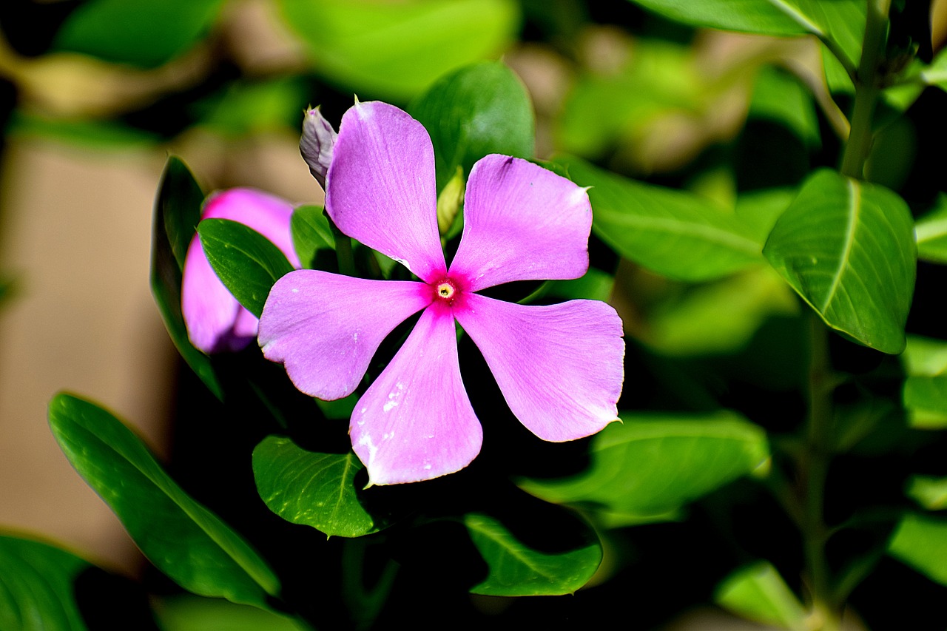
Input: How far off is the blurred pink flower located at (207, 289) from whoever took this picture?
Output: about 6.0 inches
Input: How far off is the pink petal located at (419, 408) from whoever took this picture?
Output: about 5.3 inches
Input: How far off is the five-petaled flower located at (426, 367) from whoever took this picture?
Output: about 5.5 inches
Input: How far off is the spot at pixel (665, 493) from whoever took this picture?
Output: about 7.2 inches
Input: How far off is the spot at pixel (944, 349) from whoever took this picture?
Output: about 7.2 inches
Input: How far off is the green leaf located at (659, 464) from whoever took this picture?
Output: about 7.2 inches
